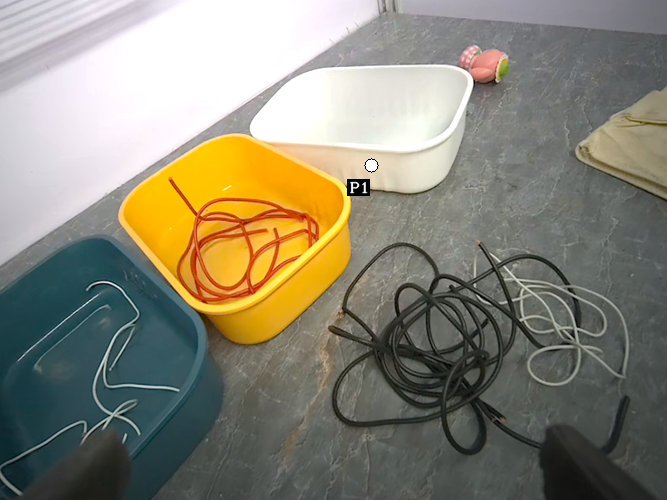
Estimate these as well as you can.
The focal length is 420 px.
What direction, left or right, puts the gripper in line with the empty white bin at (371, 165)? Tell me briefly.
Right.

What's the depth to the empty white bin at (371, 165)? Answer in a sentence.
It's about 42.8 centimetres away.

